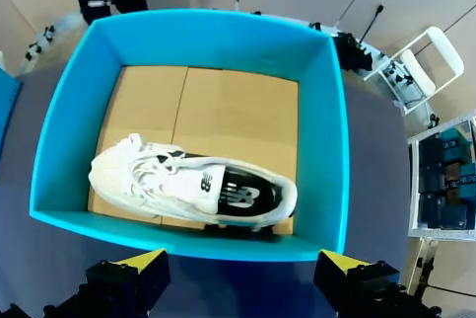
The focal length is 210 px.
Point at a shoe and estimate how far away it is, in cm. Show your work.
Pixel: (149, 179)
Edges: (184, 219), (200, 156)
Size in the image = sqrt((200 - 184)^2 + (219 - 156)^2) = 65 px
Physical size: about 7.1 cm
Depth = focal length * physical size / size in the image = 210 * 7.1 / 65 = 22.9 cm
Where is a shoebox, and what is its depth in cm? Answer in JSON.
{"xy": [233, 43], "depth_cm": 27.8}
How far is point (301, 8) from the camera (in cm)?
113.1
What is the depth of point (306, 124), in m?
0.32
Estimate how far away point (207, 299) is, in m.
0.29
